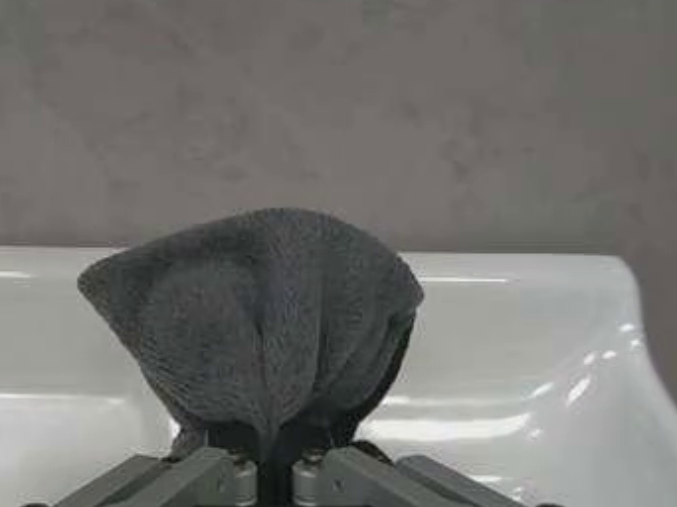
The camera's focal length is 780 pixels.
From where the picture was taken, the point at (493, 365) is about 0.343 m away.
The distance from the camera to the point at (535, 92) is 0.328 m.
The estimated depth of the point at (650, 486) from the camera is 0.299 m.
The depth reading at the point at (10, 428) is 0.316 m.
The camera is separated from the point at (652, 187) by 0.359 m.
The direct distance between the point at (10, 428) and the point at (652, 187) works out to 0.300 m.
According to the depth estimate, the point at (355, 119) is 0.322 m from the camera.
